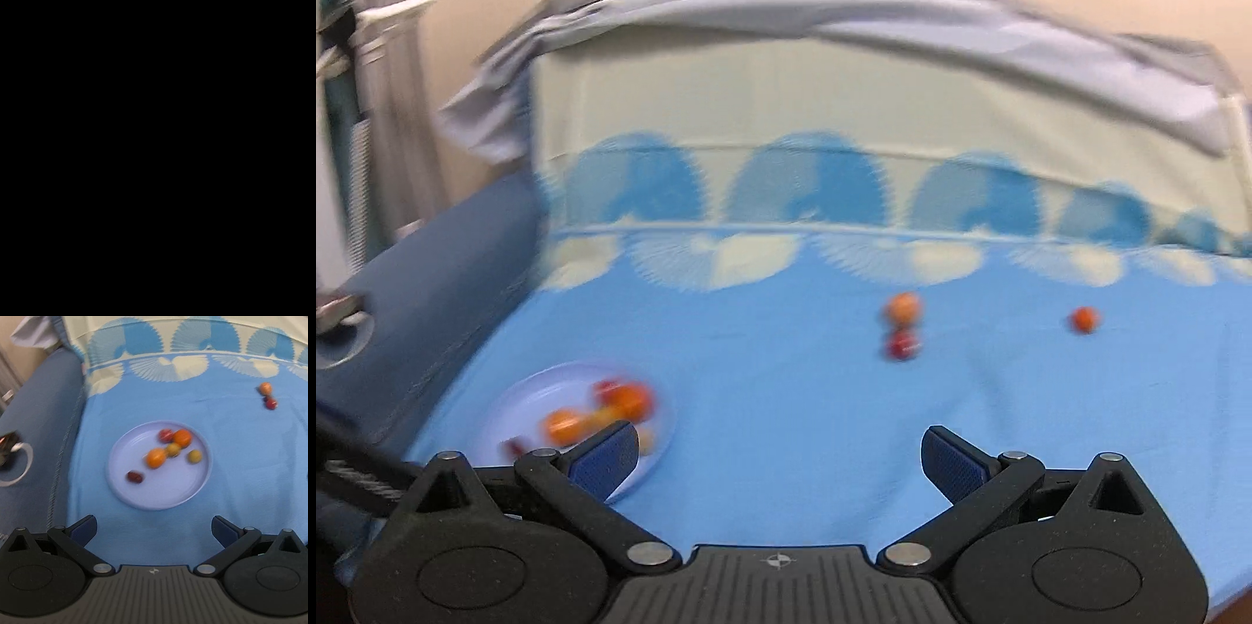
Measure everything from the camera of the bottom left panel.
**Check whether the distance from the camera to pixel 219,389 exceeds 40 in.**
No

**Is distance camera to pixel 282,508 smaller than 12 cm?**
No

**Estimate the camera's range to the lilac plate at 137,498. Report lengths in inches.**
Around 12.4 in

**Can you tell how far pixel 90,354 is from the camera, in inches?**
Around 19.2 in

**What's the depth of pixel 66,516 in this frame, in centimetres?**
Around 30.4 cm

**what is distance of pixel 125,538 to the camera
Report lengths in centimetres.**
Around 28.5 cm

